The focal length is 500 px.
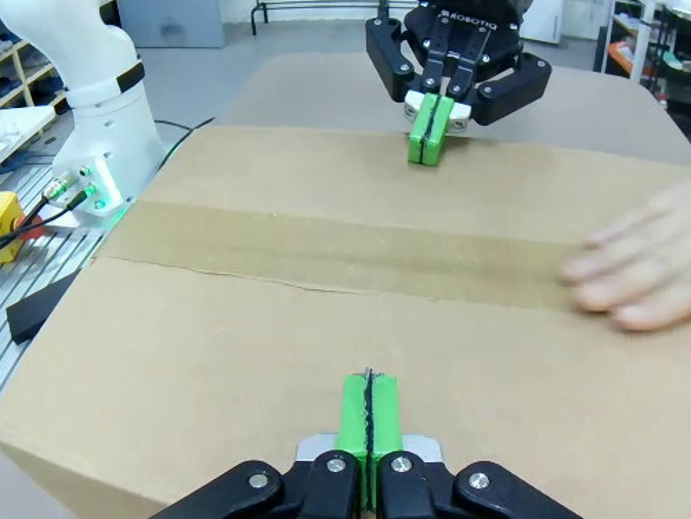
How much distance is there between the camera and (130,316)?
20.1 cm

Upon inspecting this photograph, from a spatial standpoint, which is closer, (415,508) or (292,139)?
(415,508)

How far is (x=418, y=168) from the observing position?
28.0cm

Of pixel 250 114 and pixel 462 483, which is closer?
pixel 462 483

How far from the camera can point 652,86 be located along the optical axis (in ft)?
7.70

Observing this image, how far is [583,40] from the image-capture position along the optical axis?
3.52 metres

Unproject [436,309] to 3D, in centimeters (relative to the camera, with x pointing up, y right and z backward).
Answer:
(-2.0, 3.7, -19.9)

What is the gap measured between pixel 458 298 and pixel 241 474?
130mm

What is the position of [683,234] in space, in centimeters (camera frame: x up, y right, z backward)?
(1.1, 15.1, -18.7)

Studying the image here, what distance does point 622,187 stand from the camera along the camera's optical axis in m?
0.26

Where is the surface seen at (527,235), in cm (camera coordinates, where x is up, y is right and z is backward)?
(1.2, 8.8, -23.2)

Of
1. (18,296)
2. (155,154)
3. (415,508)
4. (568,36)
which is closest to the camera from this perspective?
(415,508)

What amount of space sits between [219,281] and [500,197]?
150 mm

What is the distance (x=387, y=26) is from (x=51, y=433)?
29.5 centimetres

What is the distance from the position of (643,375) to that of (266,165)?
22.6 cm

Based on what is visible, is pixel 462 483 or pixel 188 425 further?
pixel 188 425

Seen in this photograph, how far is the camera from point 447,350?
0.601 ft

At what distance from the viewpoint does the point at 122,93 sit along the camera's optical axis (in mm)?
595

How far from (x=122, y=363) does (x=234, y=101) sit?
491mm

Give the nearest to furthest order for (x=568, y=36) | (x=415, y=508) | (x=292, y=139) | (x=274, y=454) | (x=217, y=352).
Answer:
(x=415, y=508) → (x=274, y=454) → (x=217, y=352) → (x=292, y=139) → (x=568, y=36)

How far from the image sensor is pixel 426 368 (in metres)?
0.18

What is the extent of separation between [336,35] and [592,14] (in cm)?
209.7

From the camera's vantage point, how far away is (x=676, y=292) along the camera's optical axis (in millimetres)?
177
